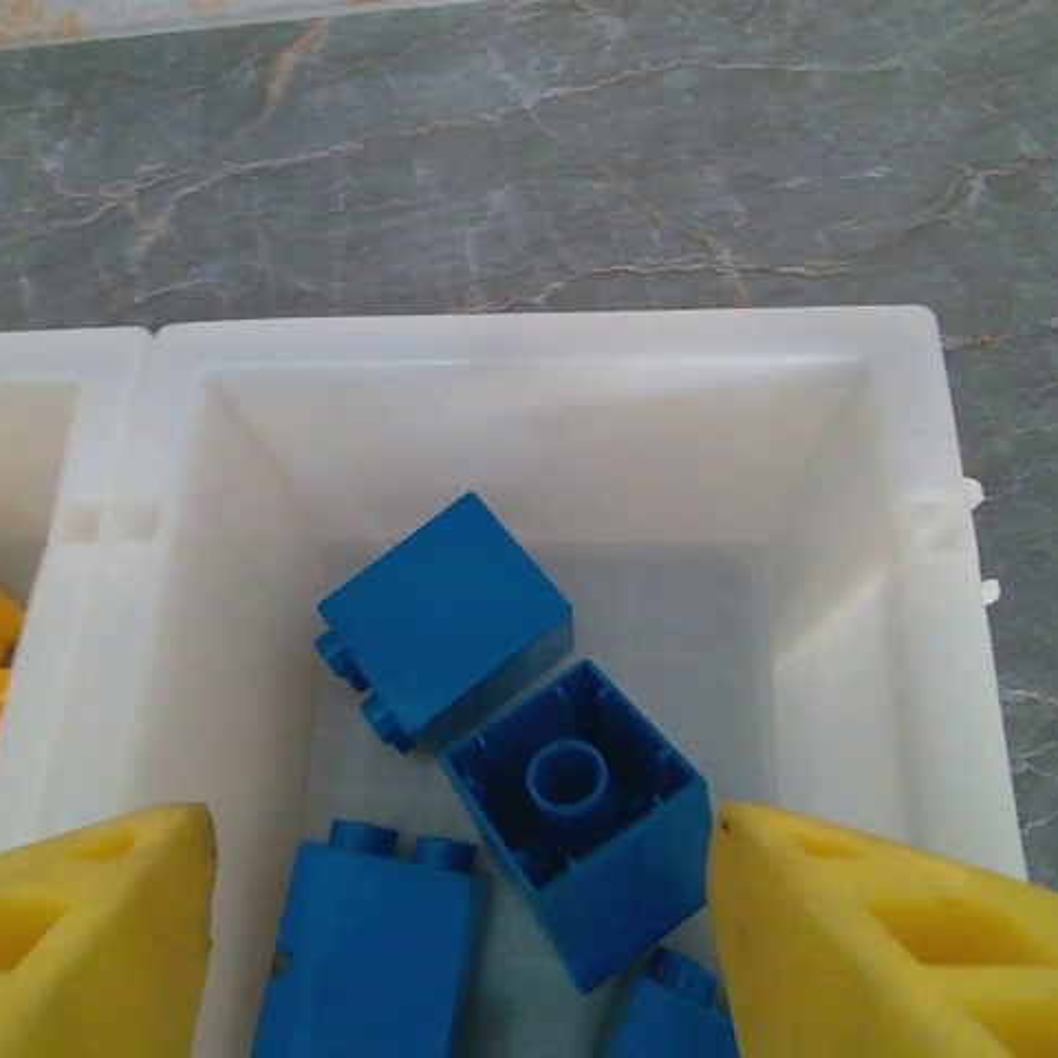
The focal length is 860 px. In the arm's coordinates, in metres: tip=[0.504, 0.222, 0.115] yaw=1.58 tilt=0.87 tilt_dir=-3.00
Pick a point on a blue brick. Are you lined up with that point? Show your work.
Blue brick: pixel (375, 946)
Going straight down, the gripper lands at: (514, 862)
Error right in the picture ≈ -0.024 m
Error up in the picture ≈ -0.013 m
Picture right, in the arm's axes = (cos(yaw), sin(yaw)) = (cos(1.58), sin(1.58)) = (-0.009, 1.000)
Picture up, in the arm's axes = (-sin(yaw), cos(yaw)) = (-1.000, -0.009)
Move = error right · picture right + error up · picture up = -0.024 · (-0.009, 1.000) + (-0.013) · (-1.000, -0.009) = (0.013, -0.024) m
Goal = tip + move = (0.504, 0.222) + (0.013, -0.024) = (0.517, 0.198) m
Length of the move = √(0.013² + (-0.024)²) = 0.027 m
Lined up (within 0.02 m)? 0.027 ≥ 0.02, so no
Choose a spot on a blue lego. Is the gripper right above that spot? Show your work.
Blue lego: pixel (624, 803)
Going straight down, the gripper lands at: (514, 862)
Error right in the picture ≈ 0.018 m
Error up in the picture ≈ 0.009 m
Picture right, in the arm's axes = (cos(yaw), sin(yaw)) = (cos(1.58), sin(1.58)) = (-0.009, 1.000)
Picture up, in the arm's axes = (-sin(yaw), cos(yaw)) = (-1.000, -0.009)
Move = error right · picture right + error up · picture up = 0.018 · (-0.009, 1.000) + 0.009 · (-1.000, -0.009) = (-0.009, 0.018) m
Goal = tip + move = (0.504, 0.222) + (-0.009, 0.018) = (0.495, 0.240) m
Length of the move = √((-0.009)² + 0.018²) = 0.02012 m
Lined up (within 0.02 m)? 0.02012 ≥ 0.02, so no
